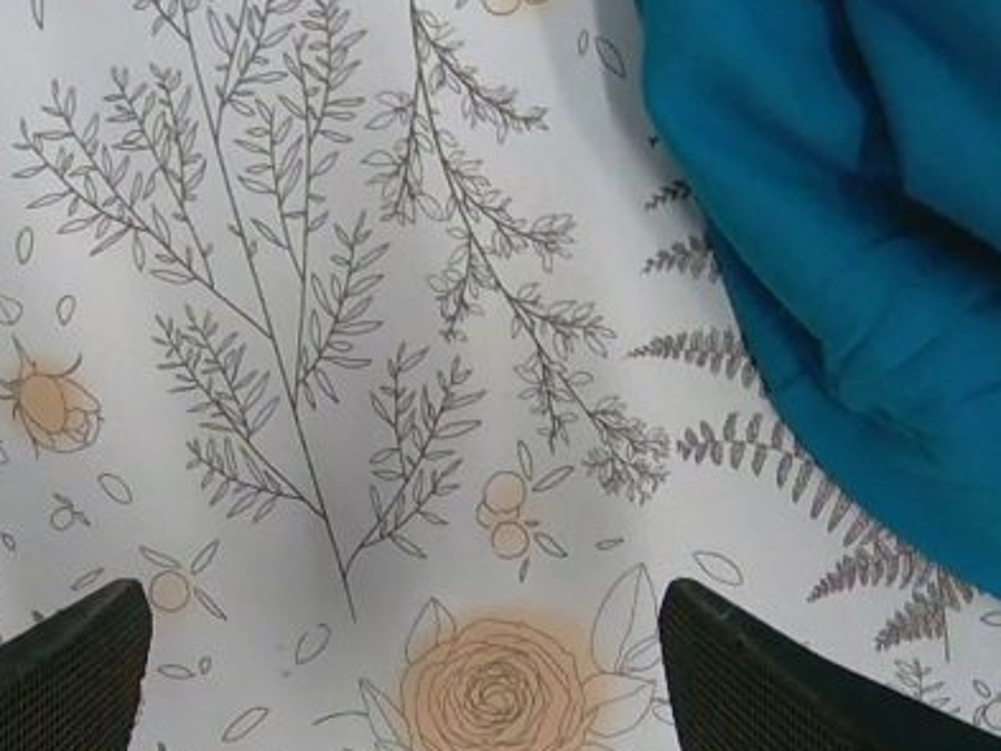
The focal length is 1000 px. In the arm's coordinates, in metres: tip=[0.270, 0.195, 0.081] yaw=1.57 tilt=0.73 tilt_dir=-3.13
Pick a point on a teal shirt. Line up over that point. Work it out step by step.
Teal shirt: at (933, 72)
Where the gripper would land: (408, 515)
Gap right in the image ≈ 0.087 m
Gap up in the image ≈ 0.082 m
Image right, in the arm's axes = (cos(yaw), sin(yaw)) = (cos(1.57), sin(1.57)) = (0.001, 1.000)
Image up, in the arm's axes = (-sin(yaw), cos(yaw)) = (-1.000, 0.001)
Move = gap right * image right + gap up * image up = 0.087 * (0.001, 1.000) + 0.082 * (-1.000, 0.001) = (-0.082, 0.087) m
Target = tip + move = (0.270, 0.195) + (-0.082, 0.087) = (0.188, 0.282) m
Distance to move = sqrt((-0.082)^2 + 0.087^2) = 0.120 m
Lined up already (within 0.02 m)? 0.120 >= 0.02, so no
